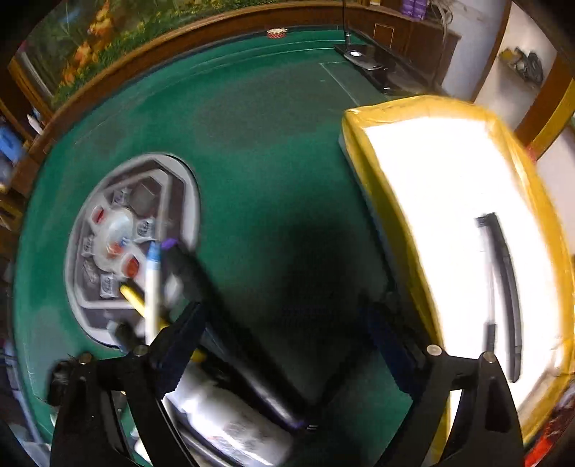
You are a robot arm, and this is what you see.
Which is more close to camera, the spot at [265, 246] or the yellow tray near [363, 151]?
The yellow tray near [363, 151].

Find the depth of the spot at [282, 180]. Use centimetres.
16.1 centimetres.

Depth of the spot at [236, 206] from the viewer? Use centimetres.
15.6 centimetres.

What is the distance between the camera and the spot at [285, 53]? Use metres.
0.245 metres.

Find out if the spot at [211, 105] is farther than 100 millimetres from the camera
Yes.

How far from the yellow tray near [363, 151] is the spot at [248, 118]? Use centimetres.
13.2 centimetres.

